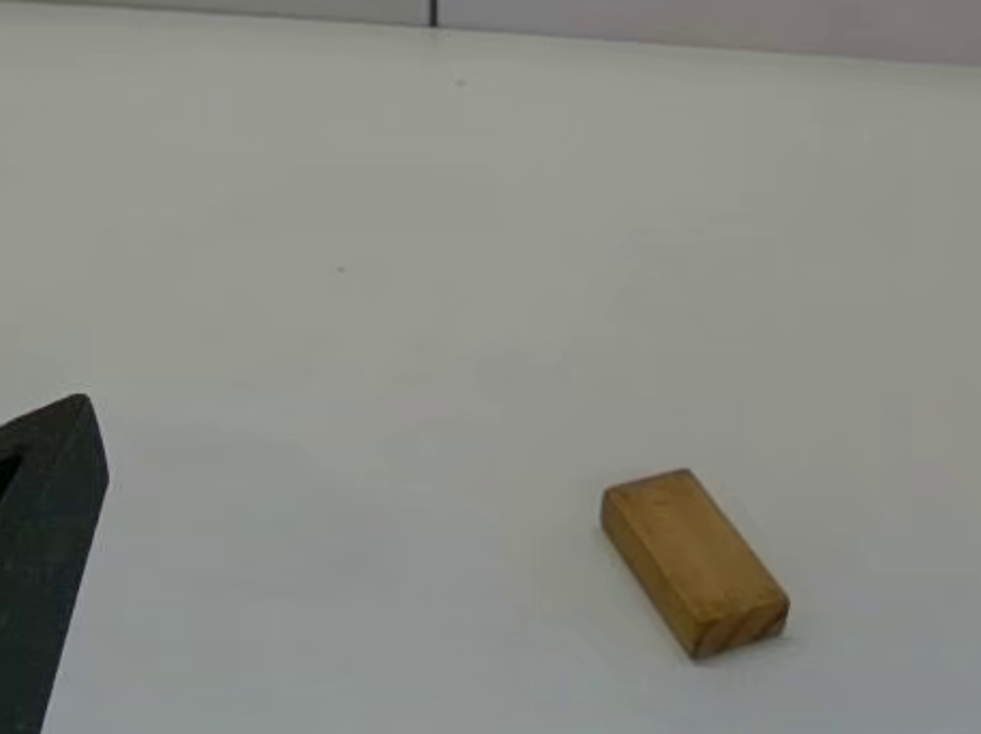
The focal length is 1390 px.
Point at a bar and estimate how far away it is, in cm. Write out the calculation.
Location: (695, 561)
Endpoints: (645, 593), (737, 531)
Size in pixels = sqrt((737 - 645)^2 + (593 - 531)^2) = 111 px
True size ≈ 3.1 cm
Depth = focal length * true size / size in pixels = 1390 * 3.1 / 111 = 38.8 cm
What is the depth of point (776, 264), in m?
0.52
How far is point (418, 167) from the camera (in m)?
0.57
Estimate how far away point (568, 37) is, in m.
0.66
